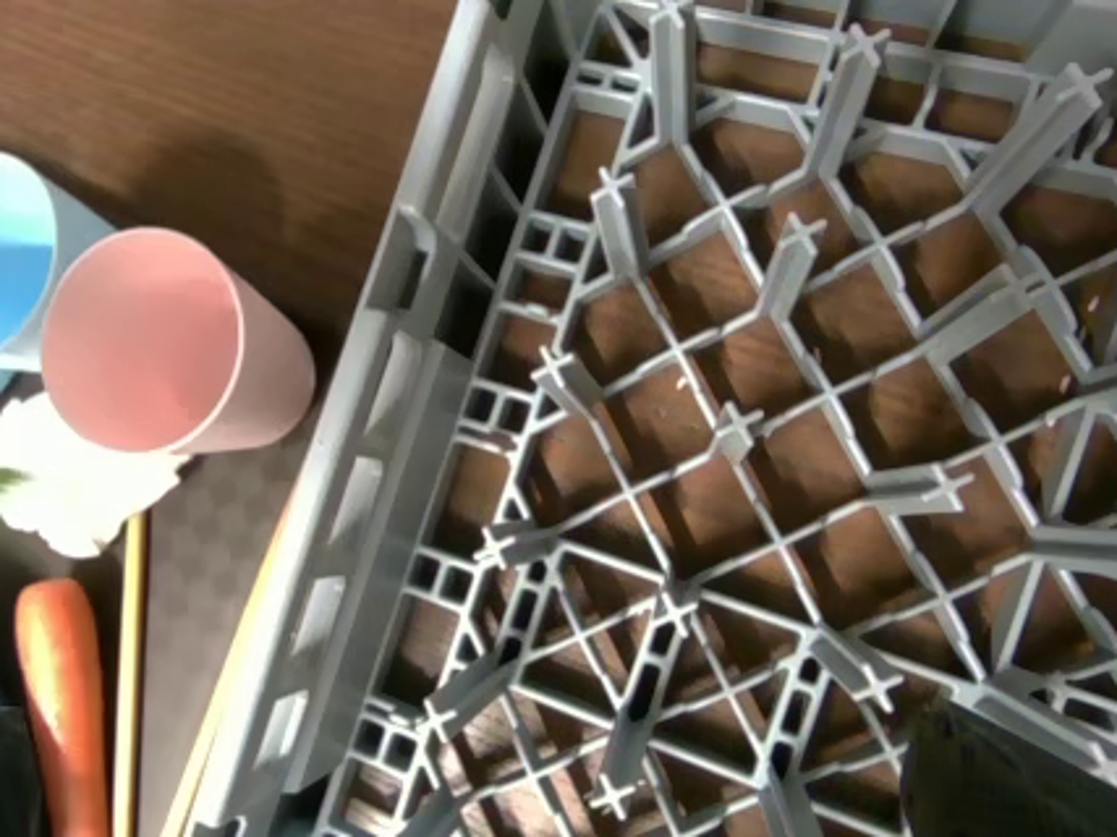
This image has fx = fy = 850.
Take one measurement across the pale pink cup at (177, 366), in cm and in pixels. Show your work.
Actual span: about 7.2 cm
Edge pixels: (177, 234), (177, 451)
Span in the image = 451 - 234 = 217 px
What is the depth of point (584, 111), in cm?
32.8
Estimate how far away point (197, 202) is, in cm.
37.2
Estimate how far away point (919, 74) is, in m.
0.293
